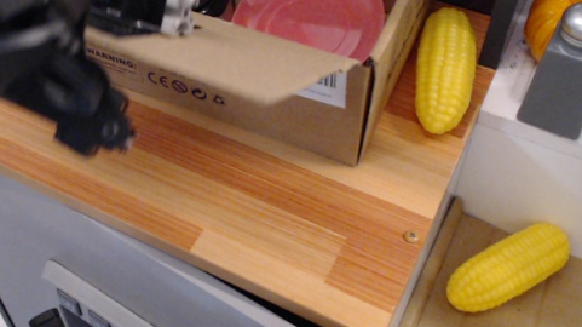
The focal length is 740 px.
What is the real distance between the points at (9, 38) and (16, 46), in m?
0.010
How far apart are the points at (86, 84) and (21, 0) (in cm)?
8.0
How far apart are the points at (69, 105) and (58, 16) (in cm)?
6.6
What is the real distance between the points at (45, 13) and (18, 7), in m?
0.010
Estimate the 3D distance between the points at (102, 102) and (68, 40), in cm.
6.3
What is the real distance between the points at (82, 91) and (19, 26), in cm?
7.2
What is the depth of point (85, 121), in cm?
26.3
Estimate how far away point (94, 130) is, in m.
0.263
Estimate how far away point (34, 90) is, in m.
0.265
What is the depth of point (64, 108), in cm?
26.4
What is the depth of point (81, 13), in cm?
26.4
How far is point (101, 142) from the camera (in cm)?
26.2
